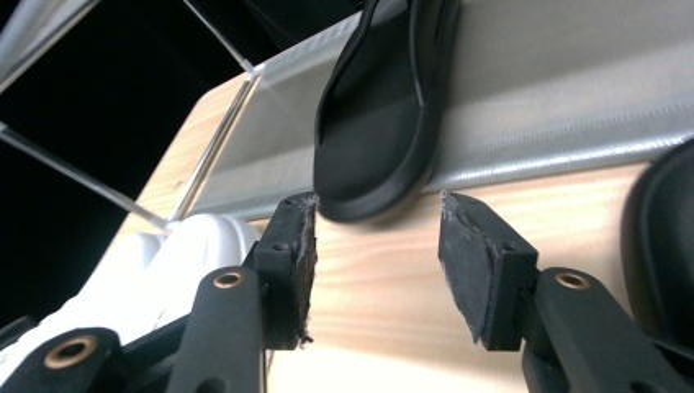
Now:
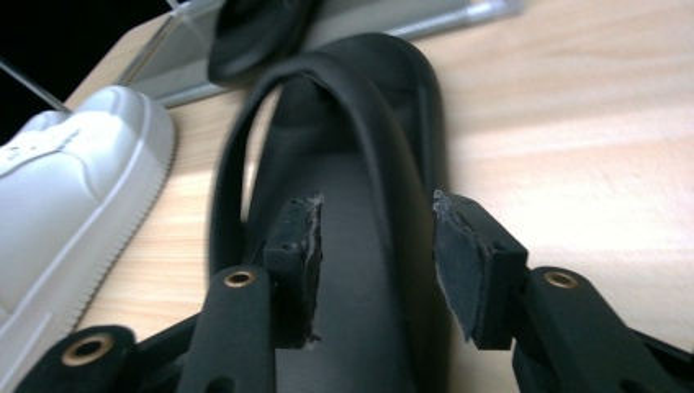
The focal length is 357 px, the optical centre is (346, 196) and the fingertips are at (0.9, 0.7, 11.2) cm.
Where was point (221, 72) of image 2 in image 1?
[344, 213]
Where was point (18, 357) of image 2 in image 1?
out of view
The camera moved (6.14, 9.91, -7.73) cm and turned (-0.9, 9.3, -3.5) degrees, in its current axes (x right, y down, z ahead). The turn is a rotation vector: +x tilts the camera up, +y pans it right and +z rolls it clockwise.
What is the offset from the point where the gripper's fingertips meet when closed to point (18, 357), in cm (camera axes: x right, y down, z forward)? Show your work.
Match in image 1: out of view, so can't triangulate
Depth by eye ≈ 20.6 cm
Right of the camera = (x − centre x) × depth ÷ focal length = (18 − 346) × 20.6 ÷ 357 = -18.9 cm
Down from the camera = (y − centre y) × depth ÷ focal length = (357 − 196) × 20.6 ÷ 357 = 9.3 cm
Offset = (right, down, depth) − fingertips = (-18.9, 9.3, 20.6) − (0.9, 0.7, 11.2) = (-19.8, 8.6, 9.4) cm
Would the fingertips close on that exact spot? no
